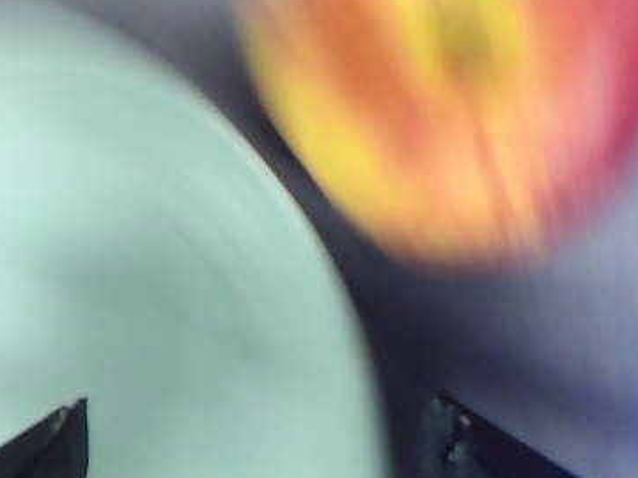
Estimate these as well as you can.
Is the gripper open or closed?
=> The gripper is open.
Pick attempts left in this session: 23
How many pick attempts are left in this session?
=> There are 23 pick attempts left.
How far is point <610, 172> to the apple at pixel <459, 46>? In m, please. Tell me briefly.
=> Around 0.032 meters.
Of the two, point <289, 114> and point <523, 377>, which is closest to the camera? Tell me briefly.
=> Point <289, 114>, I think.
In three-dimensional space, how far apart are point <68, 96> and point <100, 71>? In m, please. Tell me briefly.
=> ~0.011 meters
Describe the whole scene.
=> A pale green, round plate or bowl fills much of the left side, and a red and yellow apple sits at the upper right. They are on a dark greyish surface, and the tips of two dark gripper fingers show at the bottom. The picture is blurred.
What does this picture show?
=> It is a blurry close-up of a red and yellow apple next to a pale green round dish, with dark gripper fingers at the bottom edge.
